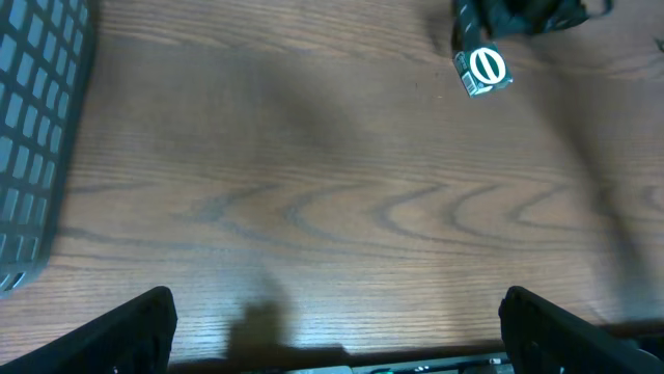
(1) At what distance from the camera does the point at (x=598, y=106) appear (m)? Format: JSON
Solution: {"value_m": 0.531}
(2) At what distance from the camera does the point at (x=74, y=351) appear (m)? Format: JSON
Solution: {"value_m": 0.065}
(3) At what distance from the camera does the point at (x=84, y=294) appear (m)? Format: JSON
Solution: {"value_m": 0.346}
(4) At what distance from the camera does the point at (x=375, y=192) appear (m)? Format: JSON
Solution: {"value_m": 0.430}
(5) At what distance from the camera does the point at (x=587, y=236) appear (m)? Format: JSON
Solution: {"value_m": 0.479}
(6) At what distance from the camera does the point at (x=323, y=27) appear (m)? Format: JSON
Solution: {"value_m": 0.463}
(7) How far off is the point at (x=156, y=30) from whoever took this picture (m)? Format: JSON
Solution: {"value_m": 0.416}
